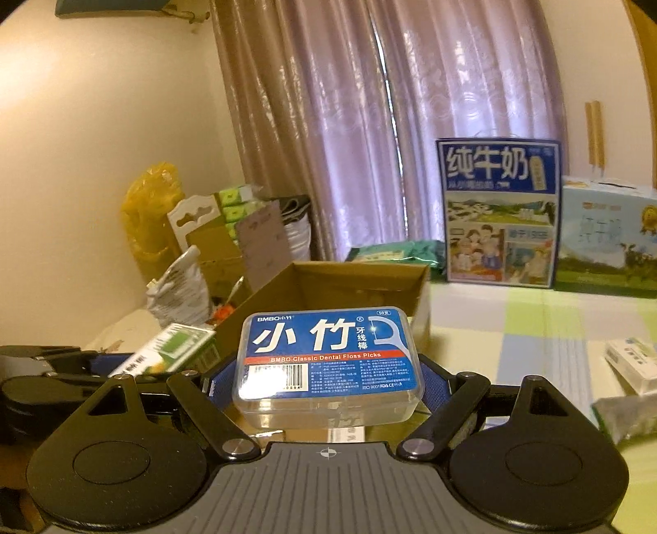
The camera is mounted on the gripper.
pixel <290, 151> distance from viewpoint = 1.67 m
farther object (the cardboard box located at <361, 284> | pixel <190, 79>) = Pixel <190, 79>
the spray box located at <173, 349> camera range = 0.21 m
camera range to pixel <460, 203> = 0.50 m
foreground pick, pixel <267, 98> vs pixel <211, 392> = Pixel <211, 392>
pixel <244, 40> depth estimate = 1.41 m
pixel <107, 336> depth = 1.24 m
